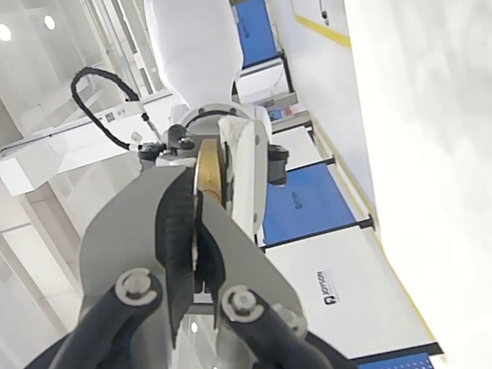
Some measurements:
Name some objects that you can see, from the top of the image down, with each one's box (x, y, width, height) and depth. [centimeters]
1. white partition panel: [275, 126, 49, 44]; 524.5 cm
2. blue pegboard panel: [263, 163, 94, 84]; 417.6 cm
3. white partition panel: [266, 227, 165, 131]; 298.2 cm

